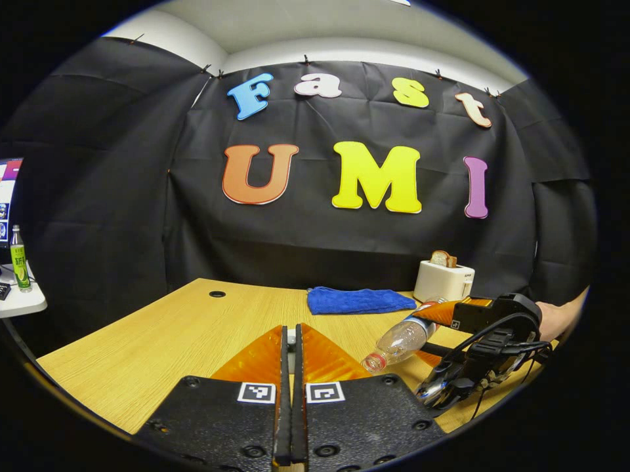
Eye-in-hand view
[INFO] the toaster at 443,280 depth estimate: 51.1 cm
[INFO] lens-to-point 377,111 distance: 69.6 cm
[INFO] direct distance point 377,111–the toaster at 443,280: 76.6 cm
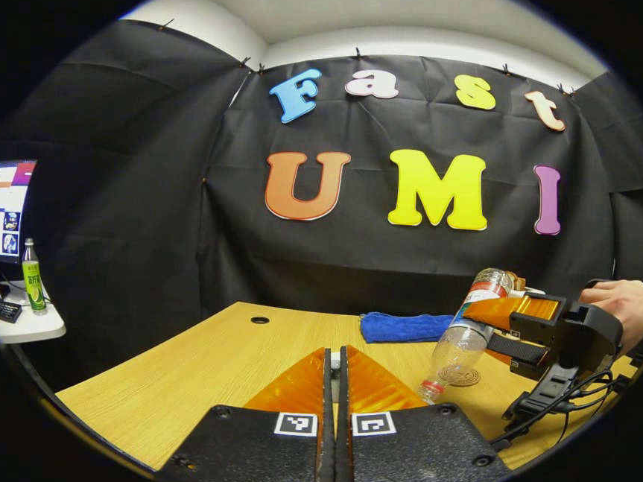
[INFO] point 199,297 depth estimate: 72.6 cm
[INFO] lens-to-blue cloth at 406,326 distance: 54.5 cm
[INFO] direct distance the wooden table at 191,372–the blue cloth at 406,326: 50.9 cm
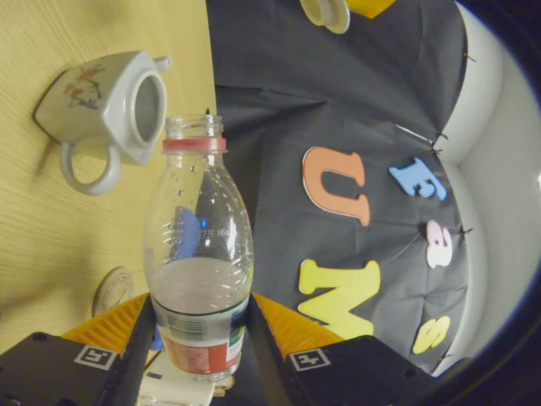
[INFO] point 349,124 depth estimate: 78.6 cm
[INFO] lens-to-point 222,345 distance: 11.3 cm
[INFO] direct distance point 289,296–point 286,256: 13.2 cm
